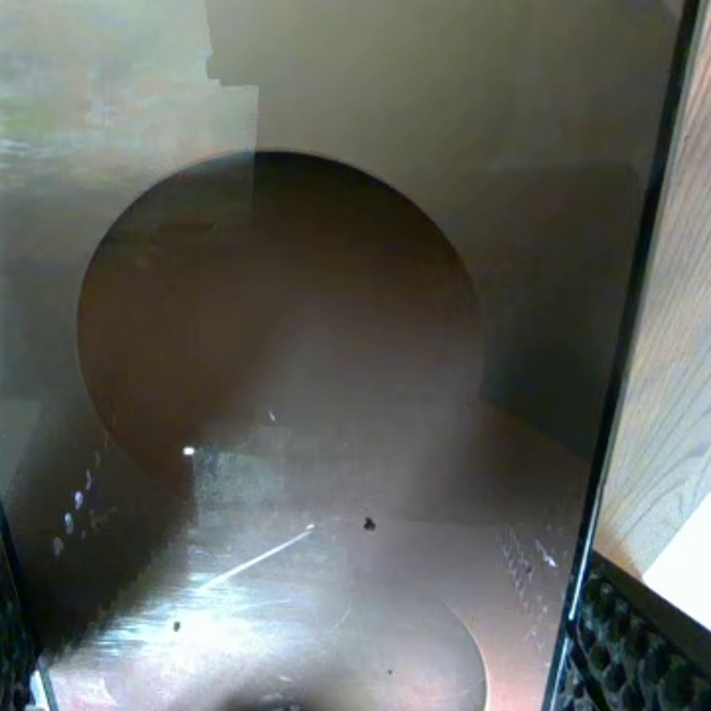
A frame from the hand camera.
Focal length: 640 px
Question: How far the fingers are from the phone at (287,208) (centimetres)? Tell me briefly.
Answer: Measured from the fingertips, the phone is 5.6 cm away.

